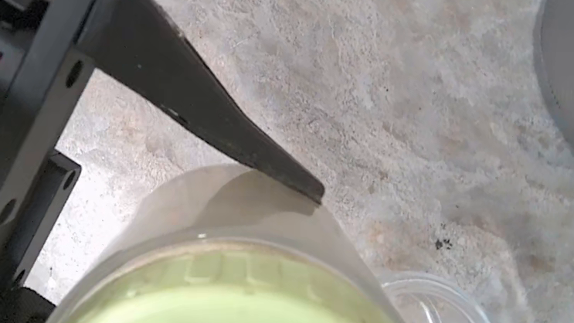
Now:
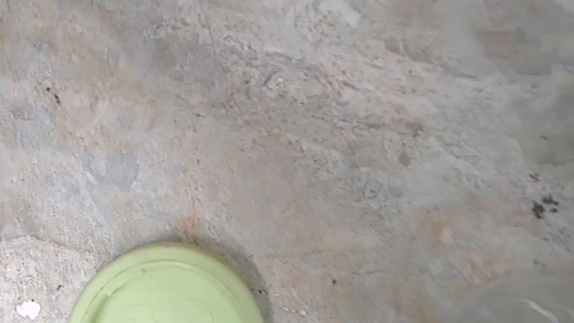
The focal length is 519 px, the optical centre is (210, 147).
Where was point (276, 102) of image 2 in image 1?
[311, 135]
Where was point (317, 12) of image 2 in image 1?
[350, 95]
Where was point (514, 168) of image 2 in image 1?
[433, 216]
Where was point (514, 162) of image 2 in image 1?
[434, 213]
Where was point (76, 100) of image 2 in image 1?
hidden
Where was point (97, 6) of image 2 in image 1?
[235, 55]
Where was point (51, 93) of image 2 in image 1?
hidden
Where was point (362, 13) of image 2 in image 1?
[375, 103]
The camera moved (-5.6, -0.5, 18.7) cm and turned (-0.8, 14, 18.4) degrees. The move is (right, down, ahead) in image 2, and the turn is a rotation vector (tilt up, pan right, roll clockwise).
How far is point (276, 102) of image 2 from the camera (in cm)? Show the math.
Match in image 1: (311, 135)
Lens distortion: small
Without the rotation = (311, 135) rotated by (0.8, -14, -18.4) degrees = (175, 117)
Shift in x = 175 - 276 = -101 px
Pixels from centre = 175 - 210 = -35 px
Depth = (focal length * move right - pixels from centre * move ahead) / shift = (519 * (-5.6) - (-35) * 18.7) / (-101) = (-2906.4 - (-654.5)) / (-101) = -2251.9 / (-101) = 22.3 cm
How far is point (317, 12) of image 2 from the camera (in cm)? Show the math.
Match in image 1: (350, 95)
Lens distortion: small, but non-square pixels can throw off triangulation
Depth by eye ≈ 22.8 cm
